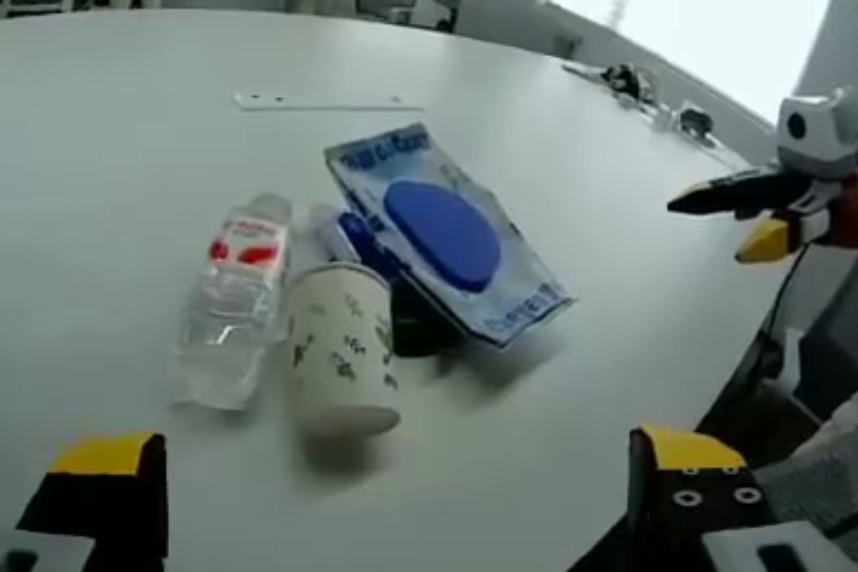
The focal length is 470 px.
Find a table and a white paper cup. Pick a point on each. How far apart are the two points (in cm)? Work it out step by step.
Table: pixel (74, 149), depth ≈ 39.1 cm
White paper cup: pixel (342, 351), depth ≈ 22.6 cm
Gap in the image plane ≈ 33.6 cm
Depth gap = 39.1 - 22.6 = 16.5 cm
Straight-line distance = √(gap in the image plane² + depth gap²) = √(33.6² + 16.5²) = 37.4 cm
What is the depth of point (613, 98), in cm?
139.3
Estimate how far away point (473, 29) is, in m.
3.238
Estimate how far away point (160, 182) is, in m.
0.391
